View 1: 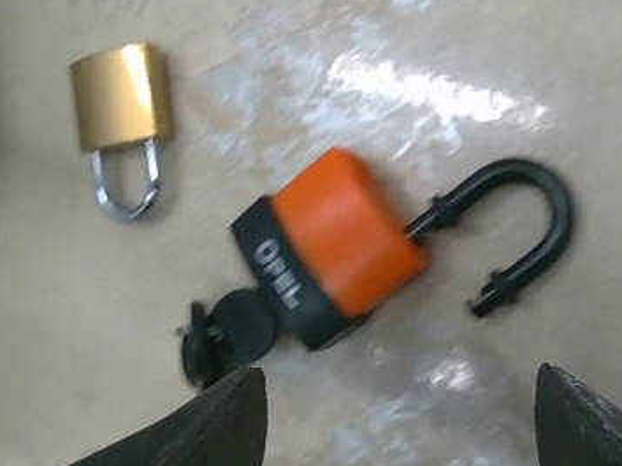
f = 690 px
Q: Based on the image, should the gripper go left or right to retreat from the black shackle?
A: Left.
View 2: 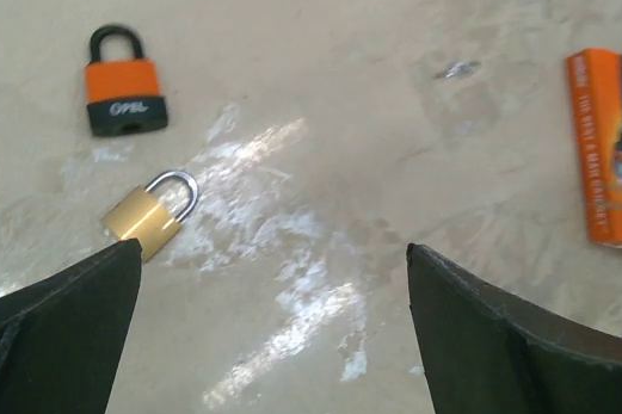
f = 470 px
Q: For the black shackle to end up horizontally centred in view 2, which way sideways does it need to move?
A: Right.
